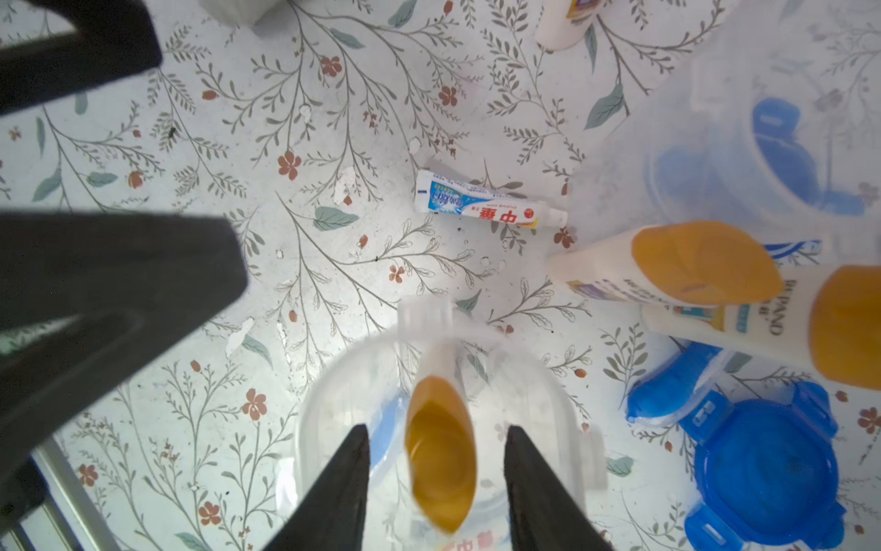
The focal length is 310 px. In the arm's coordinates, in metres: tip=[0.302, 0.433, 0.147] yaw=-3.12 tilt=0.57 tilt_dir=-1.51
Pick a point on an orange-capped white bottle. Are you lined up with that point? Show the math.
Orange-capped white bottle: at (441, 453)
Spot straight below the gripper: (438, 445)
Gap right in the image: about 0.001 m
Gap up in the image: about -0.003 m
Image right, in the arm's axes = (cos(yaw), sin(yaw)) = (cos(-3.12), sin(-3.12)) = (-1.000, -0.022)
Image up, in the arm's axes = (-sin(yaw), cos(yaw)) = (0.022, -1.000)
Move = gap right * image right + gap up * image up = 0.001 * (-1.000, -0.022) + (-0.003) * (0.022, -1.000) = (-0.001, 0.003) m
Goal = tip + move = (0.302, 0.433) + (-0.001, 0.003) = (0.301, 0.436) m
Distance to move = sqrt((-0.001)^2 + 0.003^2) = 0.003 m
Lined up (within 0.02 m)? 0.003 < 0.02, so yes
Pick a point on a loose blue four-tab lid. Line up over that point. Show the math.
Loose blue four-tab lid: at (762, 462)
Spot straight below the gripper: (438, 445)
Gap right in the image: about 0.220 m
Gap up in the image: about -0.058 m
Image right, in the arm's axes = (cos(yaw), sin(yaw)) = (cos(-3.12), sin(-3.12)) = (-1.000, -0.022)
Image up, in the arm's axes = (-sin(yaw), cos(yaw)) = (0.022, -1.000)
Move = gap right * image right + gap up * image up = 0.220 * (-1.000, -0.022) + (-0.058) * (0.022, -1.000) = (-0.221, 0.053) m
Goal = tip + move = (0.302, 0.433) + (-0.221, 0.053) = (0.081, 0.486) m
Distance to move = sqrt((-0.221)^2 + 0.053^2) = 0.227 m
Lined up before the move (within 0.02 m)? 0.227 >= 0.02, so no
